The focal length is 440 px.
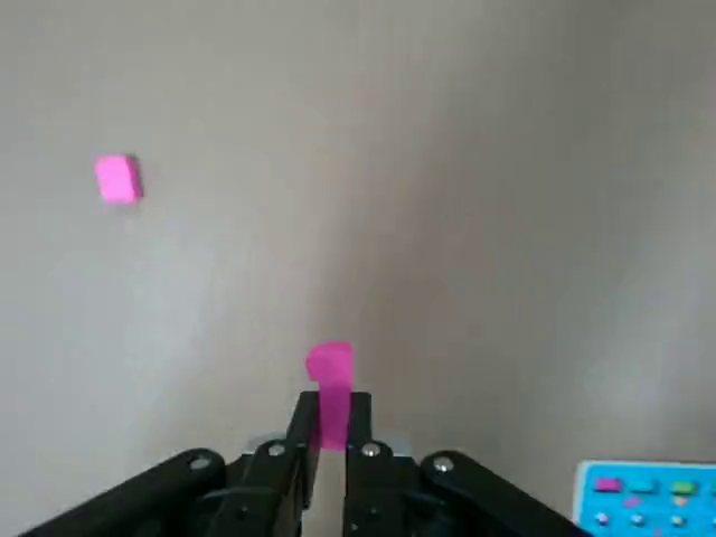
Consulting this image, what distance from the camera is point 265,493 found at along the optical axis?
0.086m

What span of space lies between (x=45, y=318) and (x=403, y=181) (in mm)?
304

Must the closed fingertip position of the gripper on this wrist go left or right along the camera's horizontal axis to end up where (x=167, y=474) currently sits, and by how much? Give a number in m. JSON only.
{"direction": "left", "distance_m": 0.036}

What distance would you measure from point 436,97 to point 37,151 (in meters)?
0.308

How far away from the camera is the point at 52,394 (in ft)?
1.148

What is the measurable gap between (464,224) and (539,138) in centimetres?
9.0

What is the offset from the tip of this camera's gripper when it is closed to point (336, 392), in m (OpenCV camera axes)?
(0.001, -0.013, -0.015)

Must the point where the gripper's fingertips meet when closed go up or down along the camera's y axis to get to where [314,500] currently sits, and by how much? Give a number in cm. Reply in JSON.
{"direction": "down", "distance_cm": 14.3}

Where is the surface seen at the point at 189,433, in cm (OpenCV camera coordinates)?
(-14.1, 13.2, 35.8)

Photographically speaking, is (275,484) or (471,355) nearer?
(275,484)

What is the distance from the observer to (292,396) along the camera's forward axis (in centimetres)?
35.8

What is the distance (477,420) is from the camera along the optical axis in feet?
1.205

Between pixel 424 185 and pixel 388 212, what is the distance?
0.116ft

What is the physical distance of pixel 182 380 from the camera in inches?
13.89

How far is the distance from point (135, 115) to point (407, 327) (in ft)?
0.878

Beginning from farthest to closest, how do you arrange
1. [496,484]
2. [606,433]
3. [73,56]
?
1. [606,433]
2. [73,56]
3. [496,484]

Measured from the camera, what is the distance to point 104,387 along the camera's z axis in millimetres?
351

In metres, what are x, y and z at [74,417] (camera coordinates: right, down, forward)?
(-0.234, 0.118, 0.353)

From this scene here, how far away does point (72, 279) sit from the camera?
0.340 m

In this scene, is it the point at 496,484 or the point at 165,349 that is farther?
the point at 165,349

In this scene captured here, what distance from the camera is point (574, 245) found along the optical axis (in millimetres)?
354

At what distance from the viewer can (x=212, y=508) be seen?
8.5cm

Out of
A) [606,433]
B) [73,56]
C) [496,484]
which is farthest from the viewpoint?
[606,433]

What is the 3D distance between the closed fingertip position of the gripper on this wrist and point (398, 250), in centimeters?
20.8

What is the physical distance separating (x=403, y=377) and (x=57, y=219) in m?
0.301

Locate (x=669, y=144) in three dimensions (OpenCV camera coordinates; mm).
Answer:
(250, -105, 347)

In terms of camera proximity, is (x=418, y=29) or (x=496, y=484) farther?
(x=418, y=29)
